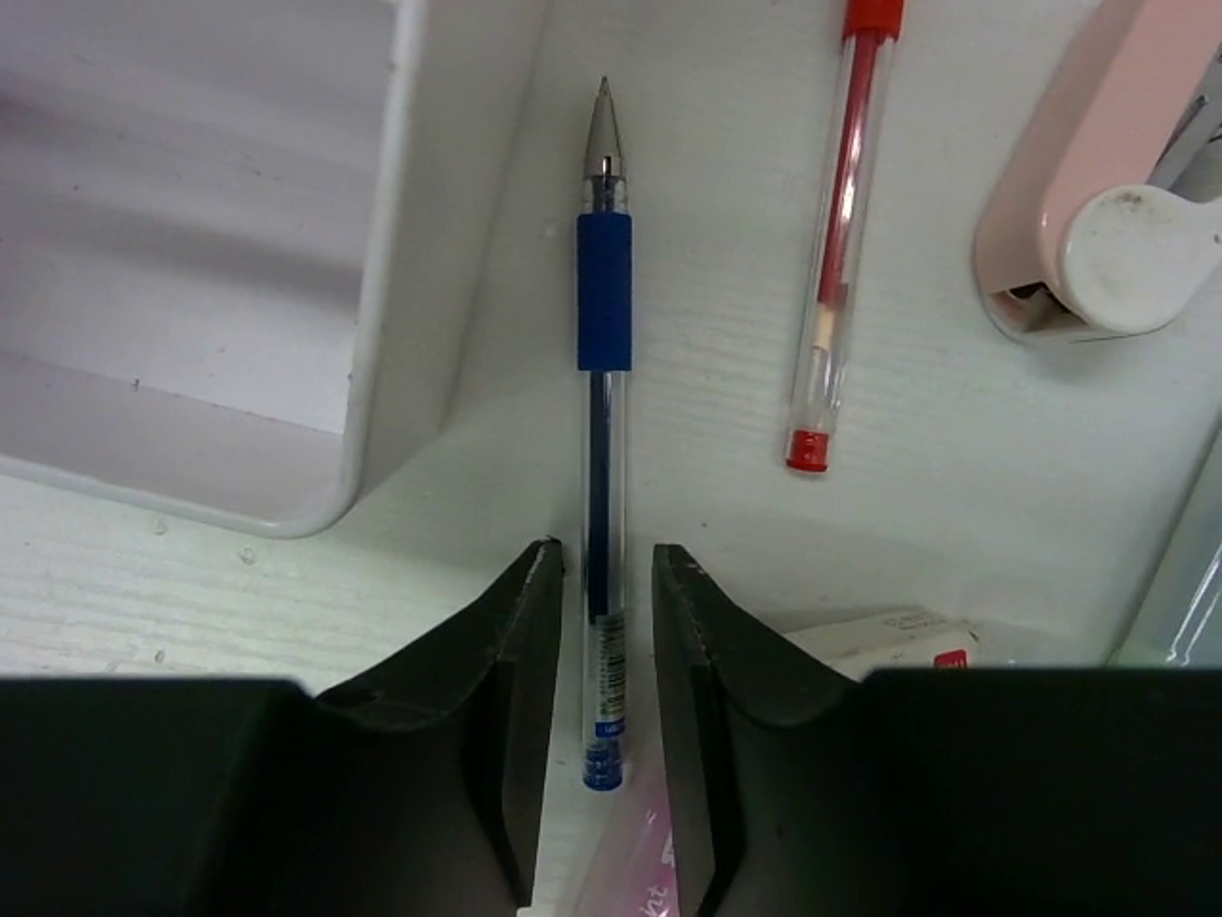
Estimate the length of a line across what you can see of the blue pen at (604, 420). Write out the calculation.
True span ≈ 14.1 cm
Edge pixels: (604, 77), (604, 789)
Span in the image = 789 − 77 = 712 px
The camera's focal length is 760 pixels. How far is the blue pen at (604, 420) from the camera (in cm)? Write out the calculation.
Distance = focal length × true span ÷ span in the image = 760 × 14.1 ÷ 712 = 15.1 cm
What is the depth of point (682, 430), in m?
0.151
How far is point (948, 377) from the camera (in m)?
0.154
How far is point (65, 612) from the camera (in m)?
0.145
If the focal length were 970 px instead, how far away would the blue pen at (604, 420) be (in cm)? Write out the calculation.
Distance = focal length × true span ÷ span in the image = 970 × 14.1 ÷ 712 = 19.2 cm
